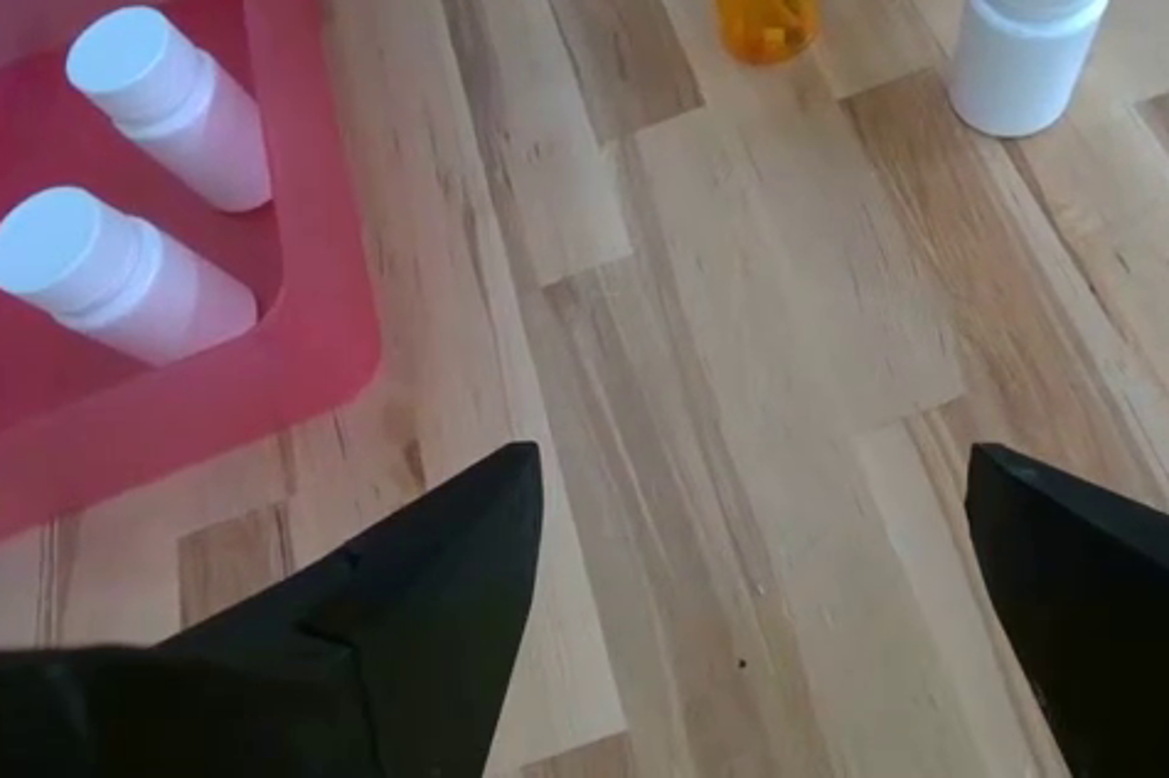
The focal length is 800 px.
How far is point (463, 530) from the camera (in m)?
0.077
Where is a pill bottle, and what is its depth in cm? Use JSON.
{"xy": [82, 259], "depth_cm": 22.5}
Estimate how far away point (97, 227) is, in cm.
22.9
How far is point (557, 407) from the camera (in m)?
0.261
